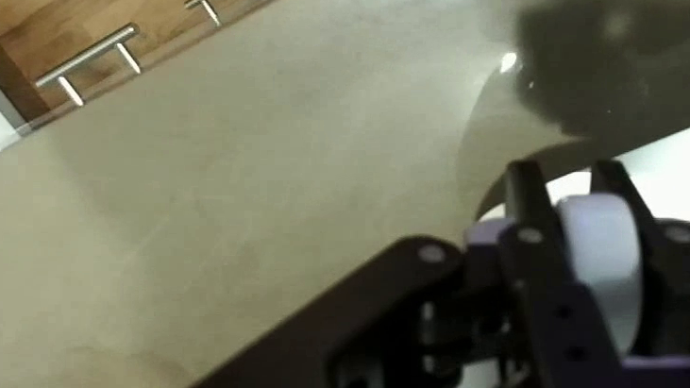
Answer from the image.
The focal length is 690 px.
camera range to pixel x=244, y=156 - 25 cm.
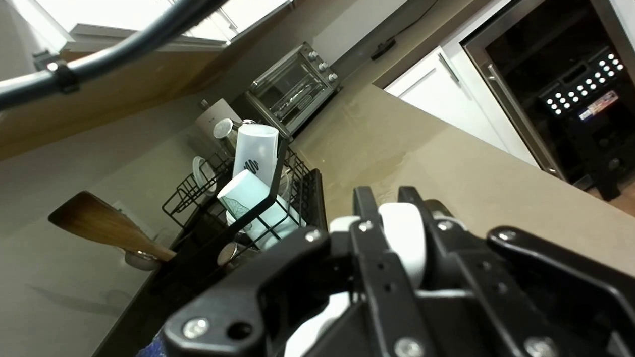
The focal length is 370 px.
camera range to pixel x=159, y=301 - 64 cm.
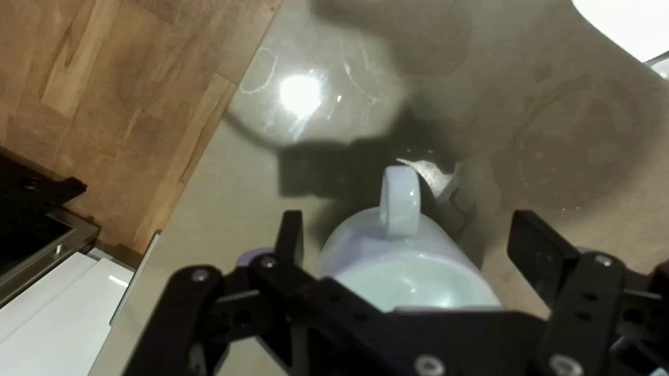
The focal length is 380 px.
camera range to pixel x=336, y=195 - 21 cm.
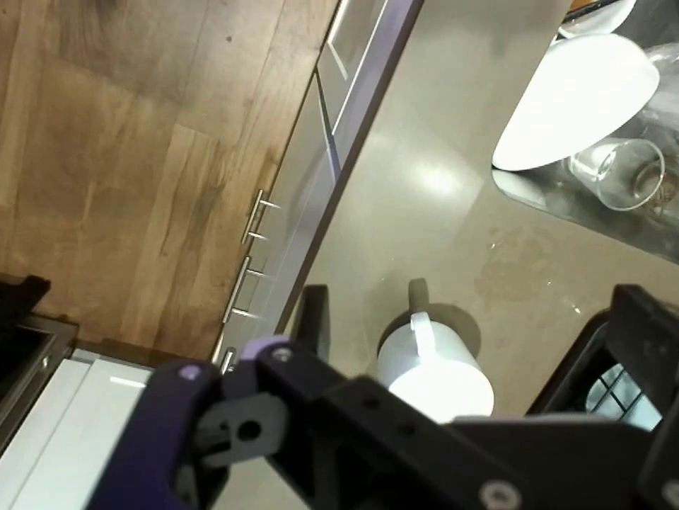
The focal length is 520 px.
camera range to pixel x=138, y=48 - 119 cm.
